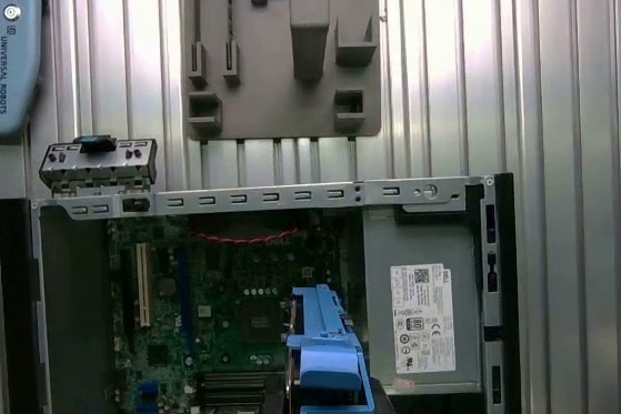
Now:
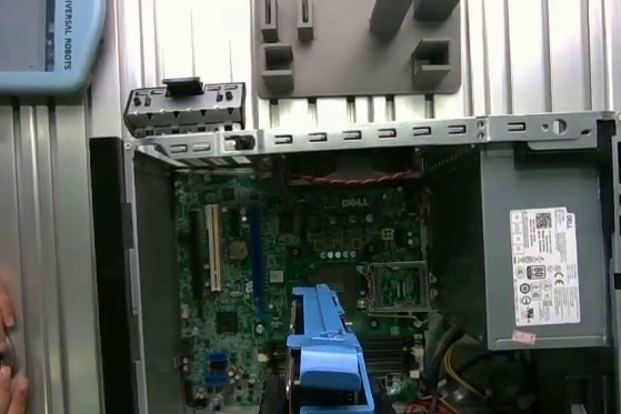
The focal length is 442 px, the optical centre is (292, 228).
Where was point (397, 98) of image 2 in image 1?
[321, 139]
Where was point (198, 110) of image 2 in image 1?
[108, 167]
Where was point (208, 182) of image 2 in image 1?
[139, 222]
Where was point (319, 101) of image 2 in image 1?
[247, 142]
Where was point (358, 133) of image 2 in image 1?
[244, 197]
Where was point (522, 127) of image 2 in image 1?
[396, 191]
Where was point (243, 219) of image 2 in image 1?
[171, 258]
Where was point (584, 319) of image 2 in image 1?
[459, 367]
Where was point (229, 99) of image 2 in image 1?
[137, 156]
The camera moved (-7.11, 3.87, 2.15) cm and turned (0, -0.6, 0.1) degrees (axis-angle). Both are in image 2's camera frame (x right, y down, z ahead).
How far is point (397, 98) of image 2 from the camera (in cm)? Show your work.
Same point in image 1: (321, 139)
Lens distortion: small
Without the rotation = (321, 139) rotated by (0, 0.6, -0.1) degrees = (325, 139)
Shift in x = 325 - 397 = -72 px
Pixels from centre = 325 - 292 = 33 px
Depth = (focal length × move right - pixels from centre × move ahead) / shift = (442 × (-7.11) - 33 × 2.15) / (-72) = (-3142.62 - 70.95) / (-72) = -3213.57 / (-72) = 44.6 cm
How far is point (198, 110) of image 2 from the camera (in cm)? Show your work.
Same point in image 1: (108, 167)
Lens distortion: small
Without the rotation = (108, 167) rotated by (0, 0.6, -0.1) degrees = (113, 168)
Shift in x = 113 - 198 = -85 px
Pixels from centre = 113 - 292 = -179 px
Depth = (focal length × move right - pixels from centre × move ahead) / shift = (442 × (-7.11) - (-179) × 2.15) / (-85) = (-3142.62 - (-384.85)) / (-85) = -2757.77 / (-85) = 32.4 cm
